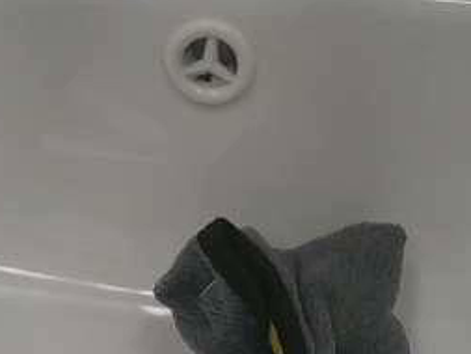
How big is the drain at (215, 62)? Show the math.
Physical span: about 3.0 cm
Endpoints: (164, 62), (254, 62)
Apparent span = 254 - 164 = 90 px
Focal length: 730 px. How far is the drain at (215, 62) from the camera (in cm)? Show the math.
Depth = focal length * physical span / apparent span = 730 * 3.0 / 90 = 24.3 cm
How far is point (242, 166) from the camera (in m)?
0.26
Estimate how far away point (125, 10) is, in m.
0.24
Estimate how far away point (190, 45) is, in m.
0.24
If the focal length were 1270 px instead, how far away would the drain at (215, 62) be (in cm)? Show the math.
Depth = focal length * physical span / apparent span = 1270 * 3.0 / 90 = 42.3 cm
